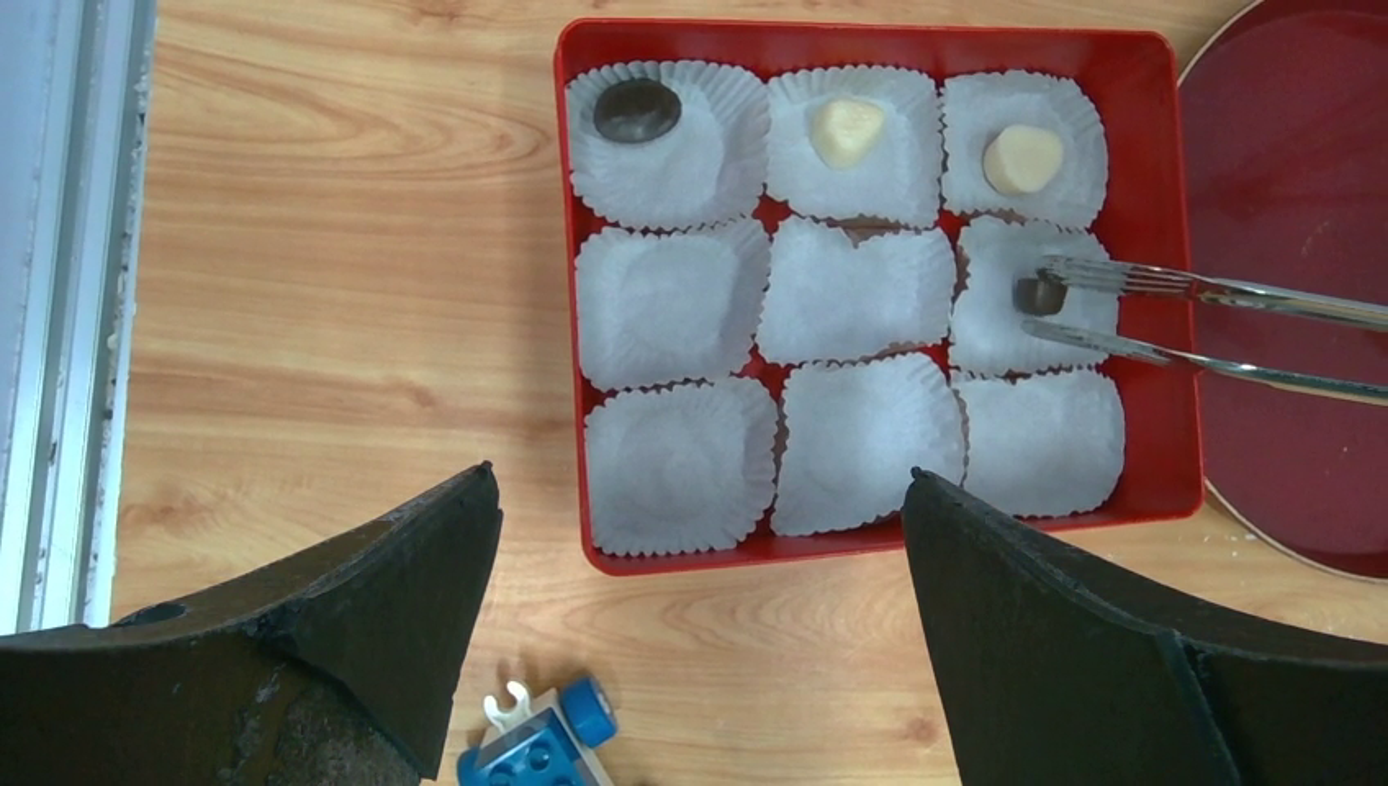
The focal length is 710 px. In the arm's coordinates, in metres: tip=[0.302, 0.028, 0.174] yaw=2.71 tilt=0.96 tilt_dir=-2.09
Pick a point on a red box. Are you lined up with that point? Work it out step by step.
Red box: at (1120, 61)
Going straight down, the gripper lands at: (656, 463)
Gap right in the image ~ 0.194 m
Gap up in the image ~ 0.173 m
Image right, in the arm's axes = (cos(yaw), sin(yaw)) = (cos(2.71), sin(2.71)) = (-0.908, 0.418)
Image up, in the arm's axes = (-sin(yaw), cos(yaw)) = (-0.418, -0.908)
Move = gap right * image right + gap up * image up = 0.194 * (-0.908, 0.418) + 0.173 * (-0.418, -0.908) = (-0.248, -0.076) m
New position = tip + move = (0.302, 0.028) + (-0.248, -0.076) = (0.054, -0.048) m
Length of the move = sqrt((-0.248)**2 + (-0.076)**2) = 0.259 m
Lined up (within 0.02 m)? 0.259 >= 0.02, so no
